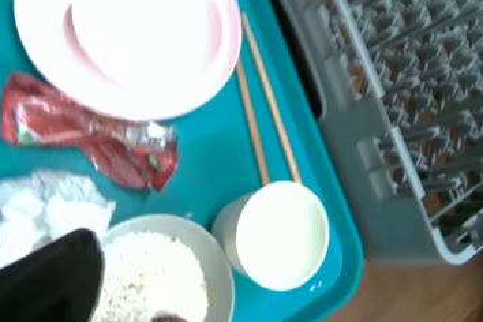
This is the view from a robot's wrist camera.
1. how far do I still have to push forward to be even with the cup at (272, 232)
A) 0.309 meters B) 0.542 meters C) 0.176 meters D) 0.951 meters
C
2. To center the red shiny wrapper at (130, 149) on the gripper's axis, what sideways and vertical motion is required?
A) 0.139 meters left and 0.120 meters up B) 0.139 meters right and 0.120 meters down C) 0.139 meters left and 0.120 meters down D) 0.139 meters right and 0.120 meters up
C
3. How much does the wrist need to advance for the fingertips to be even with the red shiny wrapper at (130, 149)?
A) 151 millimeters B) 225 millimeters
B
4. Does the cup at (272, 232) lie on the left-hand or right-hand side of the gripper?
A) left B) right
A
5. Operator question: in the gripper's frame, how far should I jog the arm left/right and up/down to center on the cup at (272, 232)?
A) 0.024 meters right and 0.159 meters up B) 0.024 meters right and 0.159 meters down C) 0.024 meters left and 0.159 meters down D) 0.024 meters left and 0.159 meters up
C
